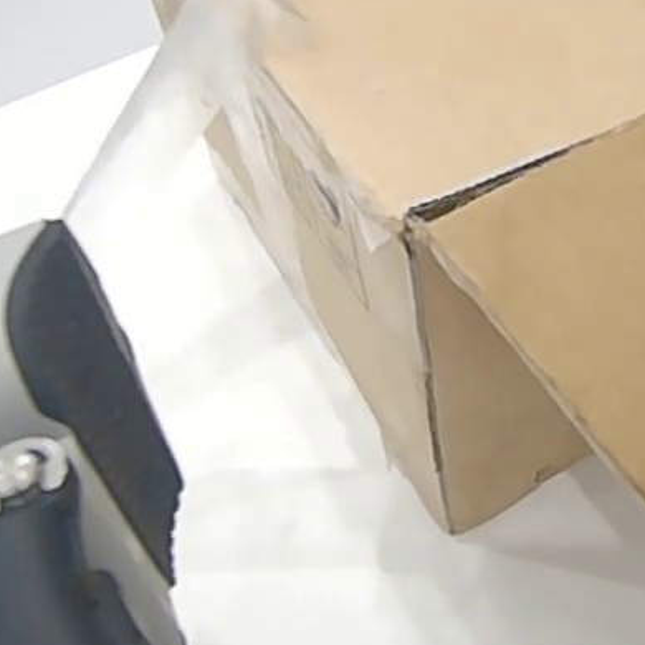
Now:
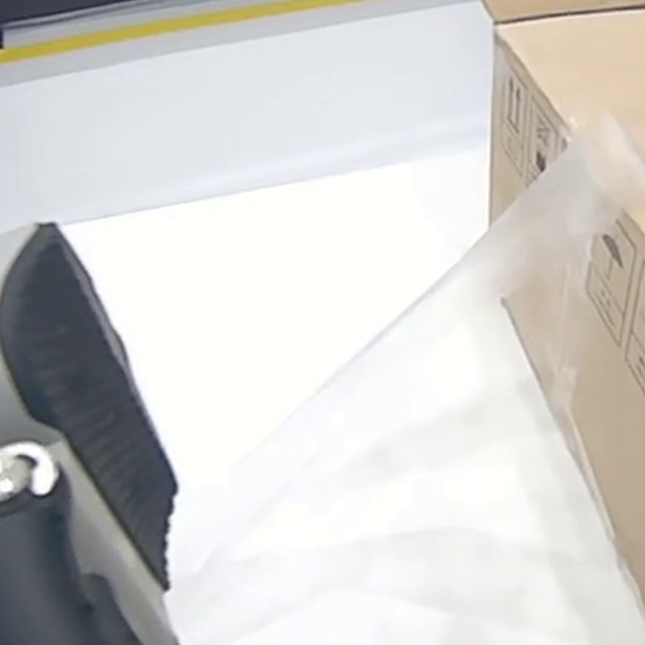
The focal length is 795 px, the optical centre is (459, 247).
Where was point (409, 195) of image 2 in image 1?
[119, 104]
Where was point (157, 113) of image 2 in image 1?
out of view
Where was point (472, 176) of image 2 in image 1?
hidden
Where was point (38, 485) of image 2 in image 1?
on the gripper
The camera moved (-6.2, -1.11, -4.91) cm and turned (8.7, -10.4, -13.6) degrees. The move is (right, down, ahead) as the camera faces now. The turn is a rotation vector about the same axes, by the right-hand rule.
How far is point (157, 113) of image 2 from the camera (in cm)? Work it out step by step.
Match in image 1: out of view, so can't triangulate
Depth ≈ 184.3 cm
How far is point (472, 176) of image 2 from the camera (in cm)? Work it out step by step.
Match in image 1: hidden, so can't triangulate
Depth ≈ 56.0 cm
